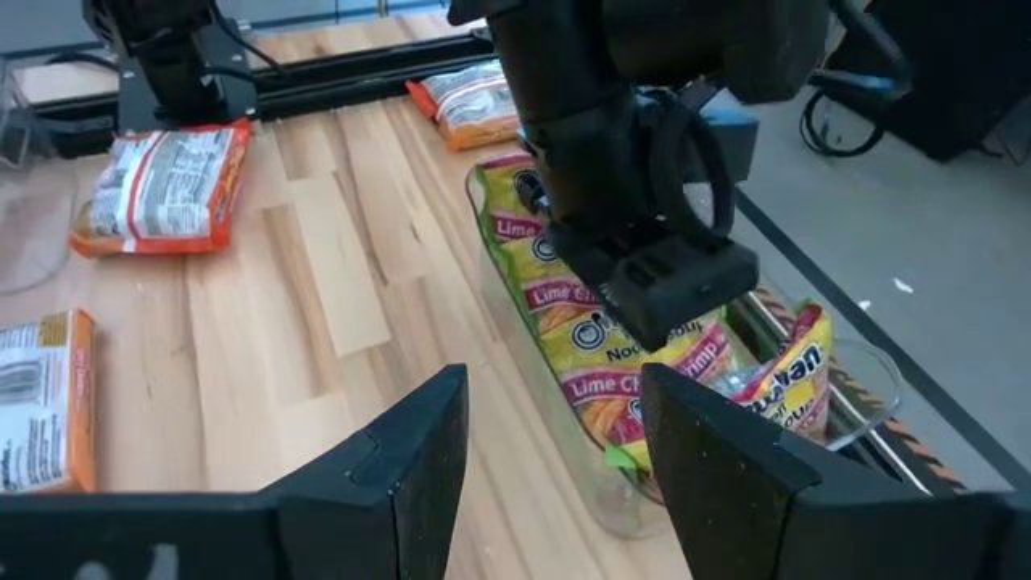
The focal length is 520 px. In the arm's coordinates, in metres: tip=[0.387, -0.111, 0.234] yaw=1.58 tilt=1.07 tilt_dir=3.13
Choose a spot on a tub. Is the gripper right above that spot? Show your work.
Tub: pixel (588, 485)
Spot straight below the gripper: below the image
Offset right in the image ≈ 0.050 m
Offset up in the image ≈ 0.068 m
Image right, in the arm's axes = (cos(yaw), sin(yaw)) = (cos(1.58), sin(1.58)) = (-0.009, 1.000)
Image up, in the arm's axes = (-sin(yaw), cos(yaw)) = (-1.000, -0.009)
Move = offset right · image right + offset up · image up = 0.050 · (-0.009, 1.000) + 0.068 · (-1.000, -0.009) = (-0.068, 0.049) m
Goal = tip + move = (0.387, -0.111) + (-0.068, 0.049) = (0.319, -0.062) m
Distance to move = √((-0.068)² + 0.049²) = 0.084 m
Lined up (within 0.02 m)? 0.084 ≥ 0.02, so no
